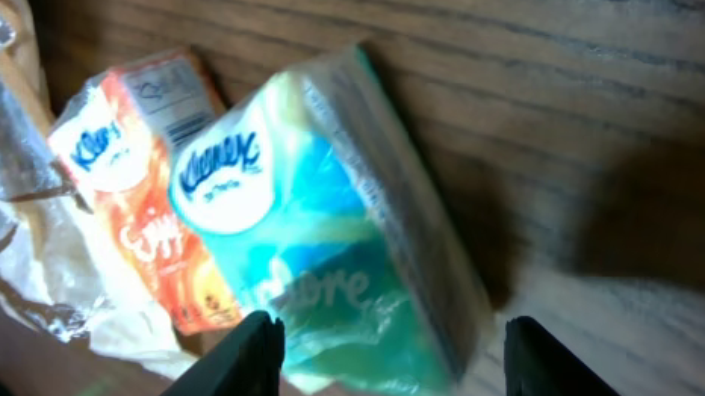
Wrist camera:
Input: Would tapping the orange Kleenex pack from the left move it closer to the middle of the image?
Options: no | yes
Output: yes
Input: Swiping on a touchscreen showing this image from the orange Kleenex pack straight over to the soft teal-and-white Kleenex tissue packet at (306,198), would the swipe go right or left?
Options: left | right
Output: right
